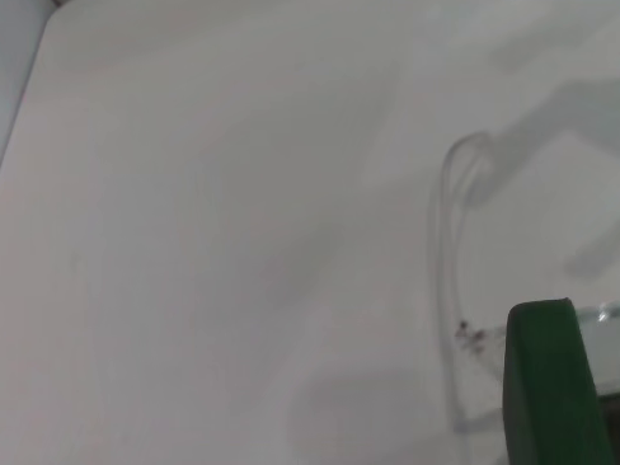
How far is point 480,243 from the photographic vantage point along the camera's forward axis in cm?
32.8

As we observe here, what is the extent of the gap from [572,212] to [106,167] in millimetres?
282

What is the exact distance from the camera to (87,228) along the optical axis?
0.44m

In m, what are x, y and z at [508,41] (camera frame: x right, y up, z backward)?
(0.102, 0.099, -0.400)

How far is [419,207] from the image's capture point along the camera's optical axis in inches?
13.94

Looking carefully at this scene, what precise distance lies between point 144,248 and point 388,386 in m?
0.17

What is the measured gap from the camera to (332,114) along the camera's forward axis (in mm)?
420

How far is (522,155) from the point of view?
1.144 ft

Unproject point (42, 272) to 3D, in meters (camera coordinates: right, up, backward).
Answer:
(-0.148, -0.022, -0.434)

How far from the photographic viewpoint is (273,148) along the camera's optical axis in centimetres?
42.3

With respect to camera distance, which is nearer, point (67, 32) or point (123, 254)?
point (123, 254)

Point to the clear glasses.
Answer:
[452, 249]

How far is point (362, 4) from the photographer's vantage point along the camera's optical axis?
0.47 m

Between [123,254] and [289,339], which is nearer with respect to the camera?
[289,339]

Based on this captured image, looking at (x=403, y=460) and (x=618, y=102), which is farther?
(x=618, y=102)

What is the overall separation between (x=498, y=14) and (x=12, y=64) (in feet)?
1.14

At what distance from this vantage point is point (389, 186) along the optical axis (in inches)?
14.58

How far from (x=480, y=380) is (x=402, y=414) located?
0.03 metres
